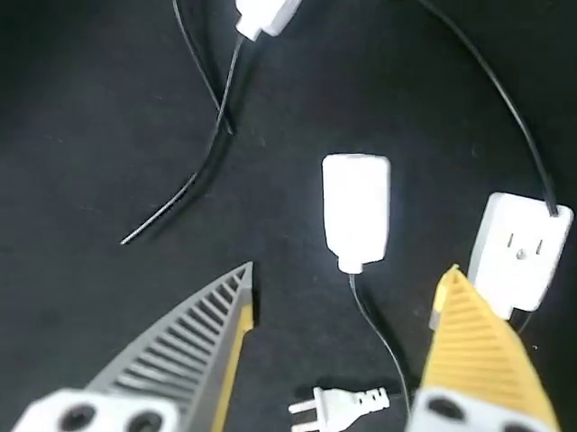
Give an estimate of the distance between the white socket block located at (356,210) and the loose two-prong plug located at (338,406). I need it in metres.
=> 0.113 meters
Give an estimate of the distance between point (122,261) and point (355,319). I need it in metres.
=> 0.135 meters
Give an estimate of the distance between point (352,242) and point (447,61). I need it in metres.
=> 0.096 meters
